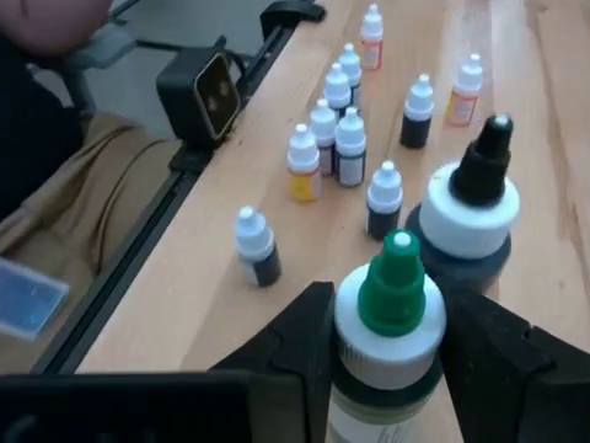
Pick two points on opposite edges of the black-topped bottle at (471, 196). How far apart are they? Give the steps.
Actual size ≈ 2.6 cm
Opposite edges: (428, 184), (518, 210)
Size in the image = √((518 − 428)² + (210 − 184)²) = 94 px
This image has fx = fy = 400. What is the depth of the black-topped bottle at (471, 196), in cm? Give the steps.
Depth = focal length × actual size / size in the image = 400 × 2.6 / 94 = 11.1 cm
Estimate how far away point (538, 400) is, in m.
0.058
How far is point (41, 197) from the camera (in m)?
0.490
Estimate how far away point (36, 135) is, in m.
0.510
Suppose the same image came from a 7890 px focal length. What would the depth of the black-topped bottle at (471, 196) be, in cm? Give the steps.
Depth = focal length × actual size / size in the image = 7890 × 2.6 / 94 = 218.2 cm
